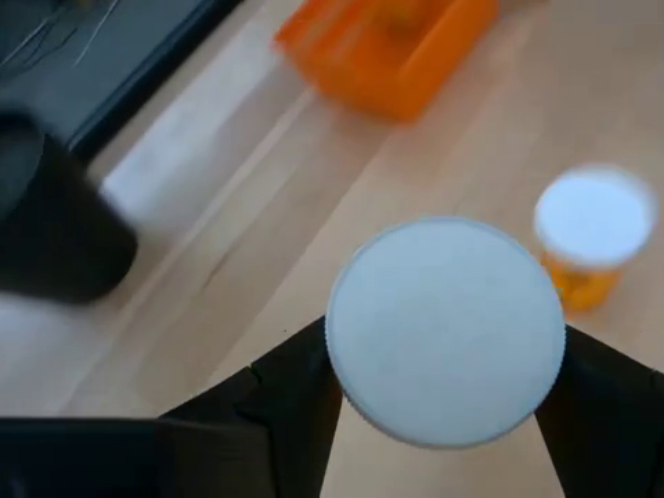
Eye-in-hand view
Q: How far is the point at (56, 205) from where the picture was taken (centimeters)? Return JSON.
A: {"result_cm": 26.7}
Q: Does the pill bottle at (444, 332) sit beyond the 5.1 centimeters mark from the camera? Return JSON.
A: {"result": true}
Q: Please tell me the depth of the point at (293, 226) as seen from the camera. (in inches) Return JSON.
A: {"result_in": 12.1}
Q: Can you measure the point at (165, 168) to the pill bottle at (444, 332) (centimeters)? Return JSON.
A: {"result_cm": 33.7}
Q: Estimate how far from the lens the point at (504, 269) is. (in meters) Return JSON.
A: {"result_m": 0.094}
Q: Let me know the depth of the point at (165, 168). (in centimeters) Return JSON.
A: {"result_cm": 37.7}
